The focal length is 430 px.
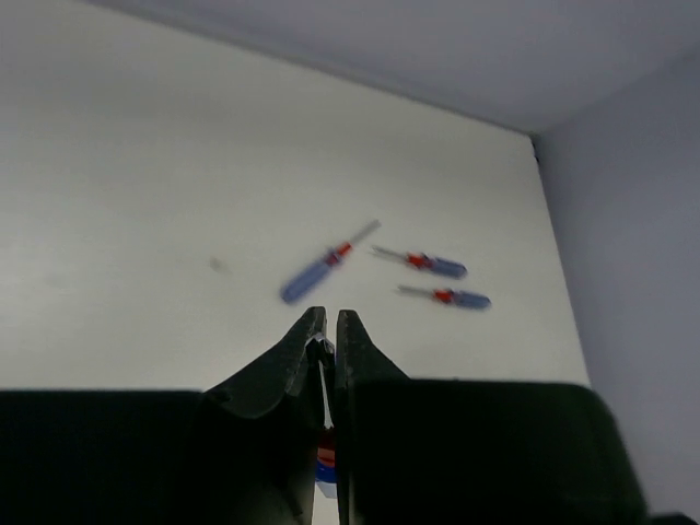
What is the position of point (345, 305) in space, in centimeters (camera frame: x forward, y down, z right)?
(48.6, 4.2, 0.0)

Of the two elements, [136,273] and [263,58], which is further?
[263,58]

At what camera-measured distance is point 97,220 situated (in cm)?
36.9

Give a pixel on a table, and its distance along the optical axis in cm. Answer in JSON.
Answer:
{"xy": [325, 266], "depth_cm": 48.0}

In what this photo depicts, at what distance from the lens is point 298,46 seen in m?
0.514

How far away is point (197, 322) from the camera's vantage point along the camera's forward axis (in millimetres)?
393

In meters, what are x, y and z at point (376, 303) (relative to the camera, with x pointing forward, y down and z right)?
(0.512, 0.041, 0.037)

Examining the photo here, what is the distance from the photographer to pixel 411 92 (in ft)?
2.074

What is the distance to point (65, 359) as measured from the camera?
0.330m

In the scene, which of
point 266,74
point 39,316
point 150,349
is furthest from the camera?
point 266,74

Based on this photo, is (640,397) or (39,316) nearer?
(39,316)

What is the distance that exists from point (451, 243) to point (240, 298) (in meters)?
0.325

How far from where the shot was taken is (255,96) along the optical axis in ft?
1.620

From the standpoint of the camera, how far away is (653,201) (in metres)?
0.691

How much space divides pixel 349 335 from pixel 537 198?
75.8cm

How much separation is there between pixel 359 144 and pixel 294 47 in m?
0.140

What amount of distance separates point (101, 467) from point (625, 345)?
2.817ft

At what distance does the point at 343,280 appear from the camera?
0.494m
